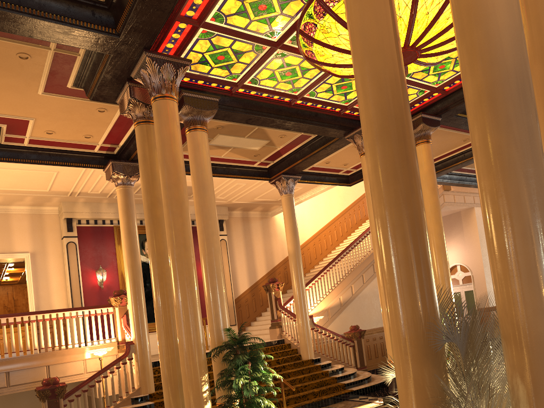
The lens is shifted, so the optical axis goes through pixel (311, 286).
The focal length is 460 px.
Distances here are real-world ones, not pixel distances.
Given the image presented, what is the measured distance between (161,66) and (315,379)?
7689 millimetres

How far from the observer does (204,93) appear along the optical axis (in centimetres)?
791

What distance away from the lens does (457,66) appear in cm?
835

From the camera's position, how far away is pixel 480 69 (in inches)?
97.0

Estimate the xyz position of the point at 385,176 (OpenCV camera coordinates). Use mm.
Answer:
(506, -733, 3073)

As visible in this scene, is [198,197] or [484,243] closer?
[198,197]

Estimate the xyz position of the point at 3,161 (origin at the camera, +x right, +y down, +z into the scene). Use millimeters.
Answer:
(-5983, -2444, 9027)

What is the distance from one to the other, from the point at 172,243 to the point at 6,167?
6.75 metres

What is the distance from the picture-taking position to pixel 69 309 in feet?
33.4

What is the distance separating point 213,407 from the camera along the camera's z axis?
31.2ft

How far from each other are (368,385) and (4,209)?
11.2 m

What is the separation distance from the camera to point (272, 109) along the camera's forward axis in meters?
8.75

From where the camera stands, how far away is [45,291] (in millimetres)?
13320

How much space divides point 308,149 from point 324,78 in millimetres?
3214

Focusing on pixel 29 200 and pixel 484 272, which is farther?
pixel 484 272

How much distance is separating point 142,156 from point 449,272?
6293mm

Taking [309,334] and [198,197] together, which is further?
[309,334]

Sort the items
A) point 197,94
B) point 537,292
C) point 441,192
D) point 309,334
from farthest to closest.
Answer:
point 441,192
point 309,334
point 197,94
point 537,292

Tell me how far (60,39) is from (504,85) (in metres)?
5.63

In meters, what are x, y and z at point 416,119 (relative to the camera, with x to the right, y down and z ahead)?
(2.21, -3.47, 9.61)

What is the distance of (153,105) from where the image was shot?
6.40m

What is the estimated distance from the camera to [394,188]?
305 centimetres

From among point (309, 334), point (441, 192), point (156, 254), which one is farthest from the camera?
point (441, 192)
